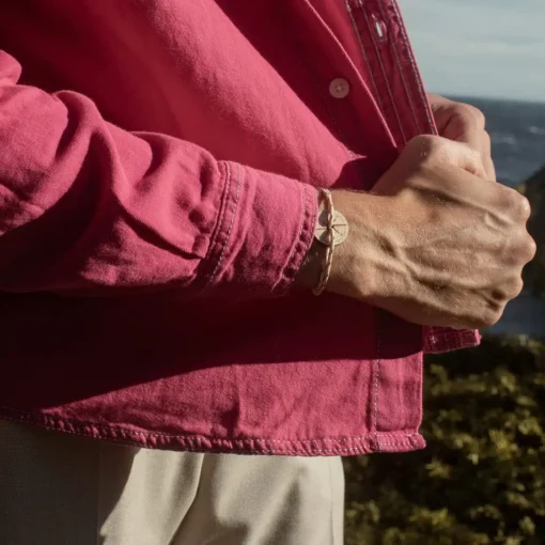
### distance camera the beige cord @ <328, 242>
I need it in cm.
70.5 centimetres

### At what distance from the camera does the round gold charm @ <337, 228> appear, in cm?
71.0 centimetres

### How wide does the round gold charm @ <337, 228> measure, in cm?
2.1 centimetres

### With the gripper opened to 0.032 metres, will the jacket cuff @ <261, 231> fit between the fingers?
no

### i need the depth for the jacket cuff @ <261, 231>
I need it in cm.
67.9 centimetres

